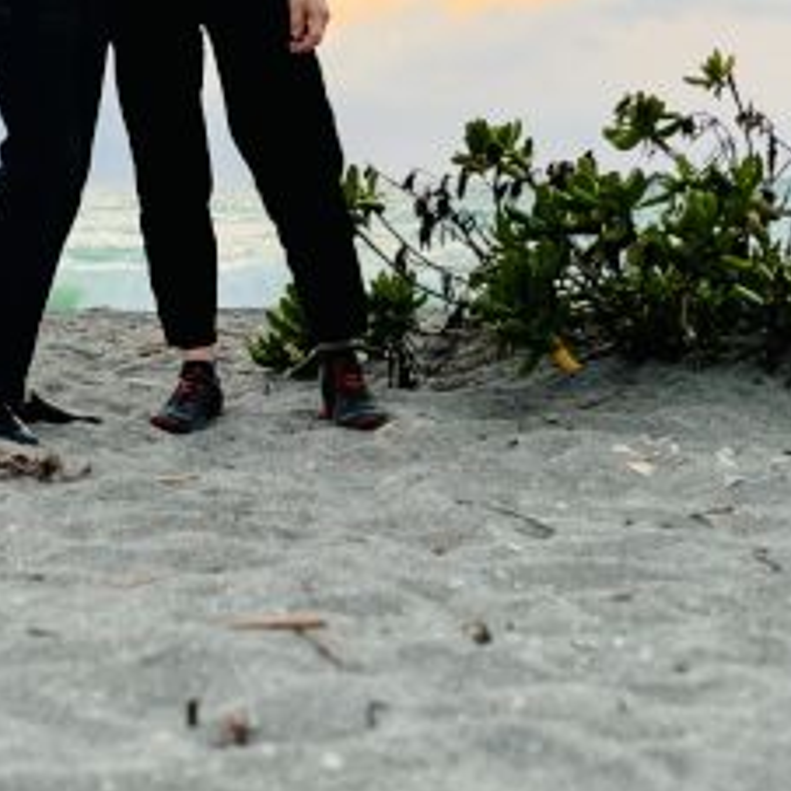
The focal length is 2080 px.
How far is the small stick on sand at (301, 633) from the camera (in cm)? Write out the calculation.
Opposite edges: (231, 620), (347, 662)
Physical size ≈ 19.3 cm
Apparent size = √((347 − 231)² + (662 − 620)²) = 123 px
Distance from the camera = focal length × physical size / apparent size = 2080 × 19.3 / 123 = 326.4 cm
